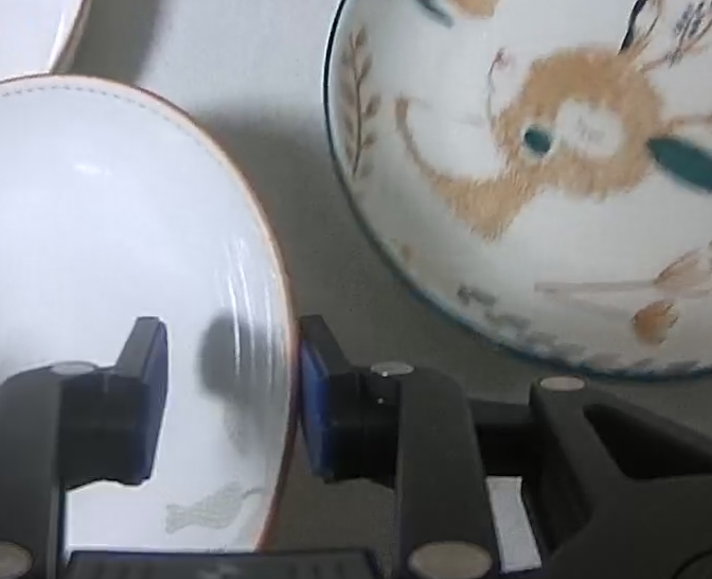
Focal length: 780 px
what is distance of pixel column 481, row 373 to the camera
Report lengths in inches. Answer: 8.4
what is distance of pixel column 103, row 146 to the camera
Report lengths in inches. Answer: 7.2
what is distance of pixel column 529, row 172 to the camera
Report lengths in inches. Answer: 8.8
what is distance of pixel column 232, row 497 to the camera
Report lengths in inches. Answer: 6.0
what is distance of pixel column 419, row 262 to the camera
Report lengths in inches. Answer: 8.1
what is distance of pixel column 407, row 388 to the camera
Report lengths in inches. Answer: 3.8
